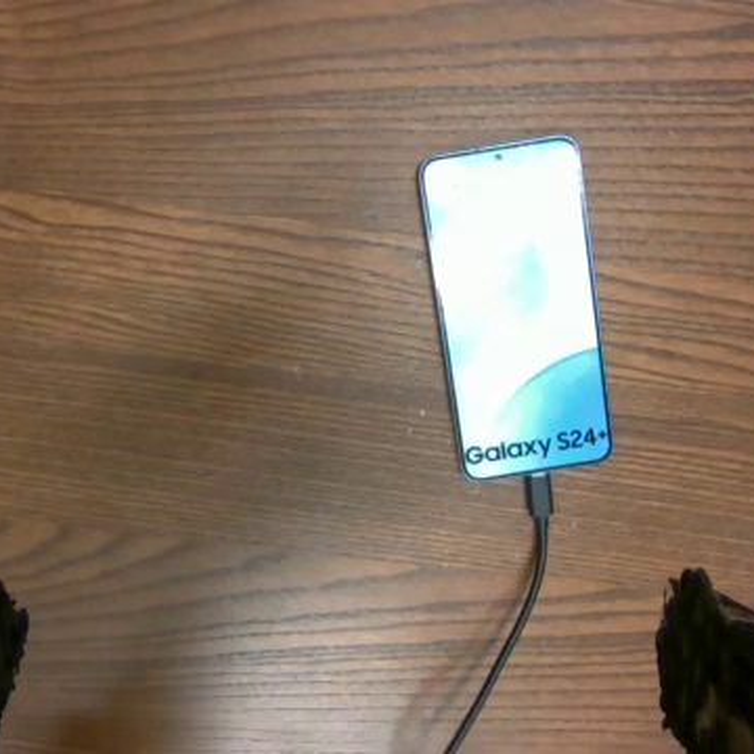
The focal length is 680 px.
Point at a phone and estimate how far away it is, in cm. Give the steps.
Pixel: (503, 191)
Edge pixels: (497, 146), (541, 470)
Span in pixels = sqrt((541 - 497)^2 + (470 - 146)^2) = 327 px
Real span ≈ 15.6 cm
Depth = focal length * real span / span in pixels = 680 * 15.6 / 327 = 32.4 cm
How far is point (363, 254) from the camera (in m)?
0.33
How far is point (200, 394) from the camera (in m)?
0.34
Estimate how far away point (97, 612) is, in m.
0.35
